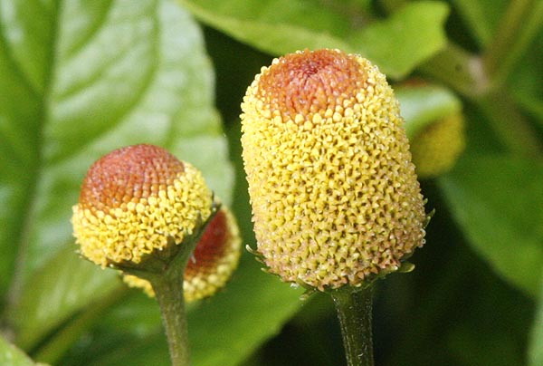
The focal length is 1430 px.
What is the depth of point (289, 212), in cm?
13.8
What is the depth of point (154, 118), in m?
0.205
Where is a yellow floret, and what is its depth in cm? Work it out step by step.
Pixel: (329, 171)
Edge pixels: (304, 52), (353, 285)
Apparent span = √((353 - 304)² + (285 - 52)²) = 238 px
Physical span ≈ 2.3 cm
Distance = focal length · physical span / apparent span = 1430 · 2.3 / 238 = 13.8 cm
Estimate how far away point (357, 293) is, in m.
0.146
